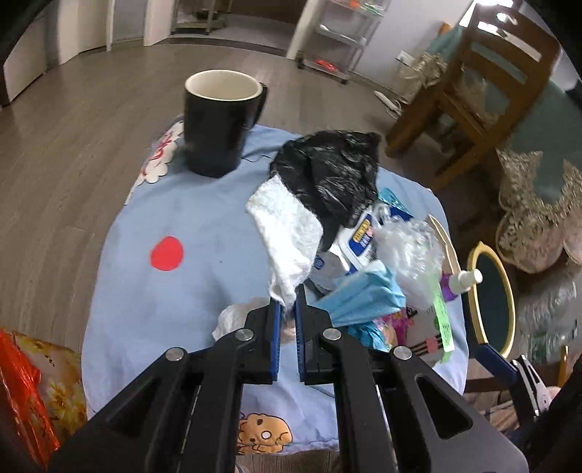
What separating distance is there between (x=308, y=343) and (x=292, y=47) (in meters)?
1.705

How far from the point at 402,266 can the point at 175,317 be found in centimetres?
21.2

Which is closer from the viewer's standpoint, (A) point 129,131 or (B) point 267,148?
(B) point 267,148

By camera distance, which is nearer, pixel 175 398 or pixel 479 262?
pixel 175 398

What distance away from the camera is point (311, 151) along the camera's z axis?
237 millimetres

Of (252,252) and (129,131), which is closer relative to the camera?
(252,252)

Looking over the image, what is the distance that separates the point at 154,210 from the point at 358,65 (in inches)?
67.17

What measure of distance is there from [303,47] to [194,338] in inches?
65.51

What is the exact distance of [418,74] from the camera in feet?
2.016

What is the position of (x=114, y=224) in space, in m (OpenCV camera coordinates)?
(-0.190, -0.016, 0.191)

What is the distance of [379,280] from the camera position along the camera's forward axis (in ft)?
0.558

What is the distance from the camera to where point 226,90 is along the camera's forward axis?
209 millimetres

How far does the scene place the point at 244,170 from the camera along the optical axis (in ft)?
0.894

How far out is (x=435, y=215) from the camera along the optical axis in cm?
36.9

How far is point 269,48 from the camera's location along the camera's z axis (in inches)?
49.27

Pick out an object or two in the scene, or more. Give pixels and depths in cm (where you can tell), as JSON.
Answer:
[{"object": "red-orange packet", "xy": [22, 399]}, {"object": "black plastic bag", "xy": [330, 182], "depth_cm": 24.6}, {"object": "lace-covered table", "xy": [538, 182]}, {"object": "crumpled white tissue", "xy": [289, 233], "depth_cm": 10.3}, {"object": "wooden chair", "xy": [483, 80]}, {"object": "clear plastic bag", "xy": [411, 251]}]

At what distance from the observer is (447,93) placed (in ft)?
1.781

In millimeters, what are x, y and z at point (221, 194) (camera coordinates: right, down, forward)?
(-78, -51, 250)
